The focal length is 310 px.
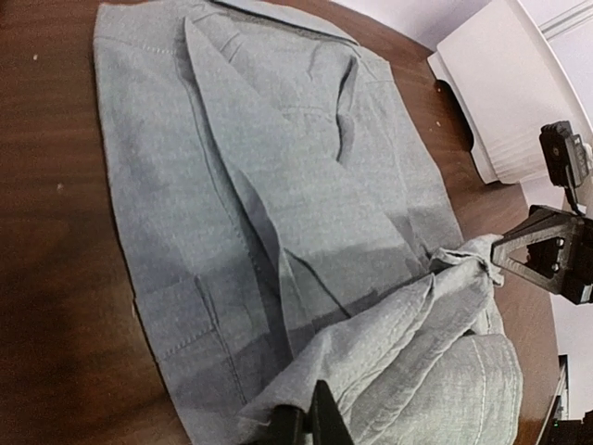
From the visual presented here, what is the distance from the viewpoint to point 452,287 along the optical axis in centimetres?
17.9

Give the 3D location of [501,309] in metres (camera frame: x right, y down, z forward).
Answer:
(0.240, 0.094, 0.320)

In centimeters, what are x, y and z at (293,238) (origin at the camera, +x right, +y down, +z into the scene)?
(-0.5, 0.3, 14.6)

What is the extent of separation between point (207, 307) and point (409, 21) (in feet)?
1.609

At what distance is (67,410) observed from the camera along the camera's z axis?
3.44 inches

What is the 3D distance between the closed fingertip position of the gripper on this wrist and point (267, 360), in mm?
42

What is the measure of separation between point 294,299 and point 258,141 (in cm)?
7.9

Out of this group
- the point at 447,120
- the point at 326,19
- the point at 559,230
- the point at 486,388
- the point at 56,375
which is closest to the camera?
the point at 56,375

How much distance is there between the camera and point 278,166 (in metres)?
0.152

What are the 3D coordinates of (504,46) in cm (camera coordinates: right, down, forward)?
(25.7, -23.7, 29.4)

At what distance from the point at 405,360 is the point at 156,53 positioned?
20.6cm

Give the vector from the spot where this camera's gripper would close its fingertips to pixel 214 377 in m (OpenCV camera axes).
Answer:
(-0.040, 0.010, 0.028)

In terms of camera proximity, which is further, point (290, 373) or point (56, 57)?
point (56, 57)

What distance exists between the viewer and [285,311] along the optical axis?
134 mm

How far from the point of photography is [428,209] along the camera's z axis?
0.804 ft

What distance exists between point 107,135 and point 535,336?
57.7cm

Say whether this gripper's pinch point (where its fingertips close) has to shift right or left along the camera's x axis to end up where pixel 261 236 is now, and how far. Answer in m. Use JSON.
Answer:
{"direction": "left", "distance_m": 0.021}

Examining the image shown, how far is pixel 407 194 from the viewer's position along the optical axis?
231 millimetres

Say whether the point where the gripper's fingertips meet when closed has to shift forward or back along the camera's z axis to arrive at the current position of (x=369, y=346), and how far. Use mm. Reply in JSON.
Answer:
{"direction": "forward", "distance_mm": 28}

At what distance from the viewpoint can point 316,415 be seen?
71mm

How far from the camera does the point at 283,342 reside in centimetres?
13.6

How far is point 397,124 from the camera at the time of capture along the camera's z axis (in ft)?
0.856

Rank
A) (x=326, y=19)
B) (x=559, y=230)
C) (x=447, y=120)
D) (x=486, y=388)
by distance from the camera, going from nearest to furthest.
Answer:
(x=486, y=388) < (x=559, y=230) < (x=326, y=19) < (x=447, y=120)

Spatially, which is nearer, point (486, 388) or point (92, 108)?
point (92, 108)

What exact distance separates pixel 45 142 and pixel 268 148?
0.113 metres

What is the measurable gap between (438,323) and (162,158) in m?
0.166
